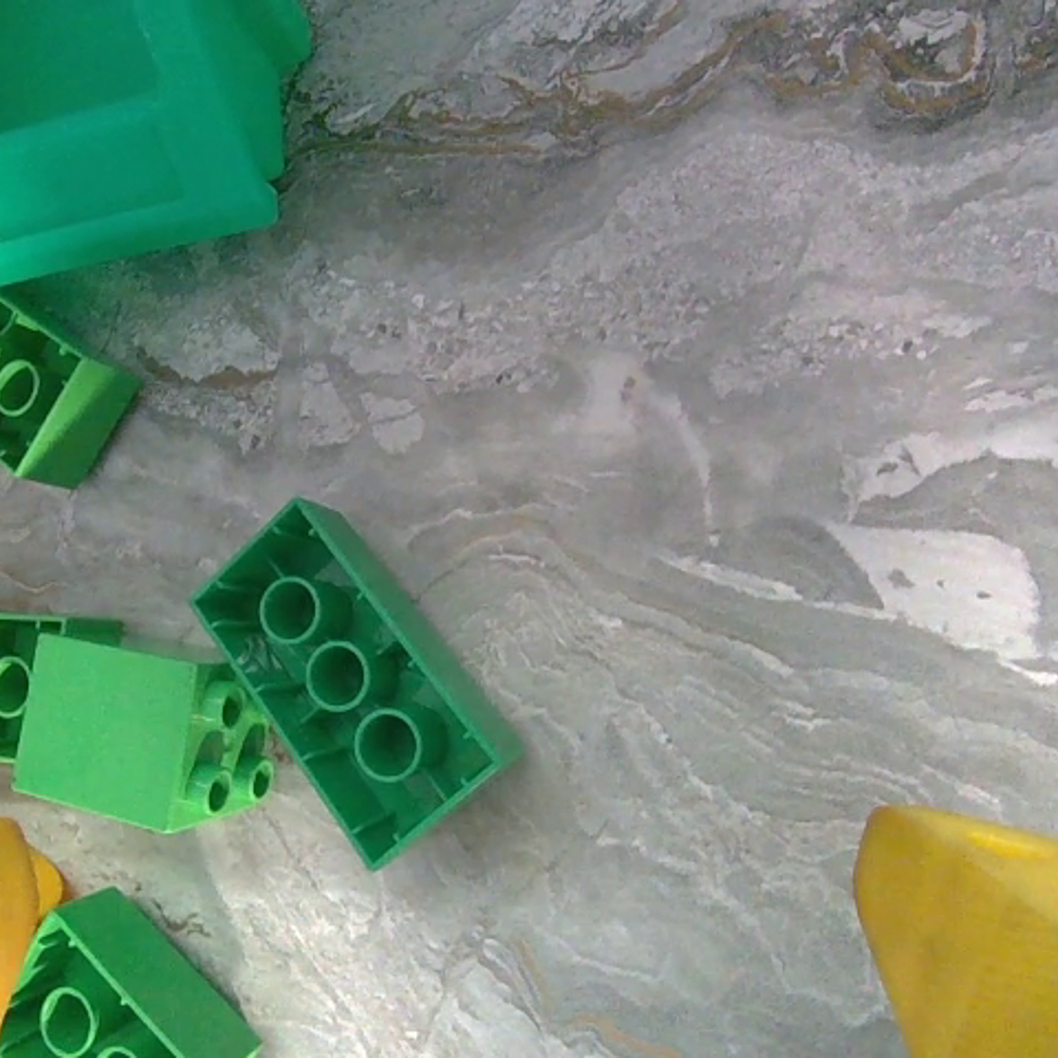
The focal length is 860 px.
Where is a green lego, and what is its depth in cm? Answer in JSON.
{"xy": [393, 728], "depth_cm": 16.2}
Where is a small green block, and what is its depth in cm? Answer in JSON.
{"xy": [148, 739], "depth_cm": 16.1}
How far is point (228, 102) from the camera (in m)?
0.161
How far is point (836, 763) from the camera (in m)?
0.151
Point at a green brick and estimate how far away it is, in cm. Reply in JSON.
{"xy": [40, 402], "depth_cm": 19.6}
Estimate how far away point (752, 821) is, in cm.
15.5
